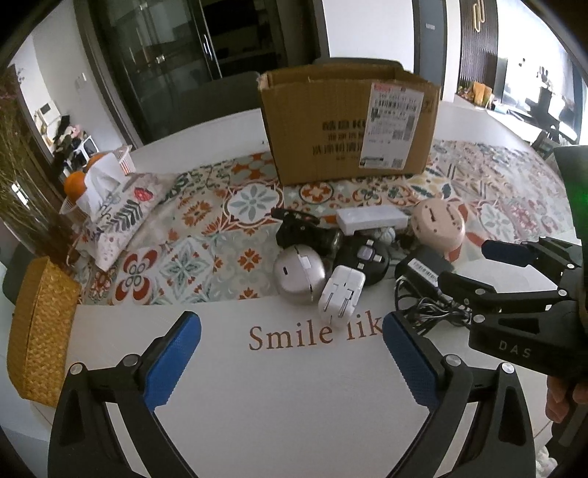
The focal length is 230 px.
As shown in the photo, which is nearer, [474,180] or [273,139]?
[273,139]

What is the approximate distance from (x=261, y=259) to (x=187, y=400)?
0.183 m

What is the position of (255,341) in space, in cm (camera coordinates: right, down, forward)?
(-3.5, 9.0, 20.9)

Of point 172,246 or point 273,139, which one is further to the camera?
point 172,246

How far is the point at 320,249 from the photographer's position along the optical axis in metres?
0.238

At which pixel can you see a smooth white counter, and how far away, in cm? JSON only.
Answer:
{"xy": [294, 405], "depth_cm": 16.9}

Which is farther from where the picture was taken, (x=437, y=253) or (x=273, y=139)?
(x=273, y=139)

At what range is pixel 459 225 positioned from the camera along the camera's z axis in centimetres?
20.7

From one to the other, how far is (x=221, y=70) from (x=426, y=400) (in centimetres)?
188.3

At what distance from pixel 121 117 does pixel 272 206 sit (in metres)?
1.757

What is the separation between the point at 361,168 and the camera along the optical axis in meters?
0.305

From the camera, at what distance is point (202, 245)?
0.291m

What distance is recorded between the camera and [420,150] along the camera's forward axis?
0.268 metres

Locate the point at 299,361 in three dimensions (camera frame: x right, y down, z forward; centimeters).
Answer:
(0.7, 10.3, 19.2)

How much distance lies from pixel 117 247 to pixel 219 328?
0.233m

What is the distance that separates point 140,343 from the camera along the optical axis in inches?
8.58

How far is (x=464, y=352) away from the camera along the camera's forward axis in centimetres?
16.2

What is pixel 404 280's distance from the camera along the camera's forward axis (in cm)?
20.7

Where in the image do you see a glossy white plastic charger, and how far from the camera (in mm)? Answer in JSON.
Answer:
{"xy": [343, 294], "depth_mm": 177}
